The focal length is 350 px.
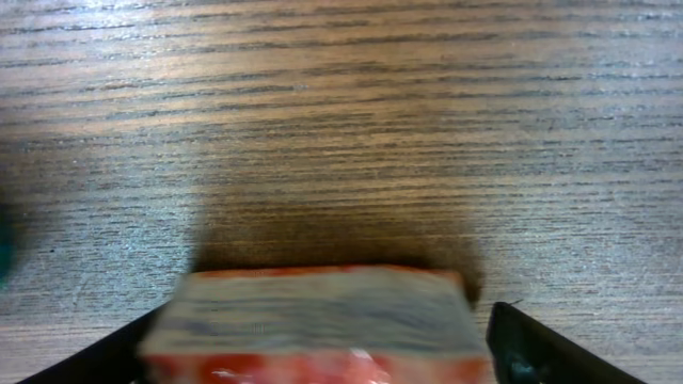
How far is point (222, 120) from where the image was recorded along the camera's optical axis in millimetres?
77

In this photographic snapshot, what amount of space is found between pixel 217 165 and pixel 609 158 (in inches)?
3.64

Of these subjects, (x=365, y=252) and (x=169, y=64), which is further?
(x=365, y=252)

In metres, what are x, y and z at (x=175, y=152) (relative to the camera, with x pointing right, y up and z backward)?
(-0.038, 0.009, -0.080)

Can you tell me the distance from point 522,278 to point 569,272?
1.3cm

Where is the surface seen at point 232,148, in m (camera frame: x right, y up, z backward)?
(-0.024, 0.010, -0.080)

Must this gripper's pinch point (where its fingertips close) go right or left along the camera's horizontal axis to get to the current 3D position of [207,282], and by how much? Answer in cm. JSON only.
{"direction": "left", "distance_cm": 3.1}

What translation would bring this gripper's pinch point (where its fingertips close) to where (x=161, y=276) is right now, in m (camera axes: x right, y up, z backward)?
(-0.049, 0.011, -0.002)

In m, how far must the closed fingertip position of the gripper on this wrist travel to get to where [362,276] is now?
0.02

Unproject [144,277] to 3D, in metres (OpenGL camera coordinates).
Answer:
(-0.054, -0.024, -0.097)

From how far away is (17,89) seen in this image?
74 millimetres

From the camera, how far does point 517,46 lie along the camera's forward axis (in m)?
0.07

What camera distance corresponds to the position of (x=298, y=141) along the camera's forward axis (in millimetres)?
79

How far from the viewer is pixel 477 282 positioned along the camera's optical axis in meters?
0.10

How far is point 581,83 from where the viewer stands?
73mm

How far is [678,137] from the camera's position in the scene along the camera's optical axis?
0.256 feet

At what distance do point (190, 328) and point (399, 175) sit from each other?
0.185ft

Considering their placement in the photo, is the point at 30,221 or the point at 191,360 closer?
the point at 191,360

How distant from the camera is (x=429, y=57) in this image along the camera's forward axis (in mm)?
71

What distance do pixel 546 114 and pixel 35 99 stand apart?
112 mm

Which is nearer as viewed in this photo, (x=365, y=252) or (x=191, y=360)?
(x=191, y=360)

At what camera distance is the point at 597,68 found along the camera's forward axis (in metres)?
0.07

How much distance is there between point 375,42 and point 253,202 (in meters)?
0.05
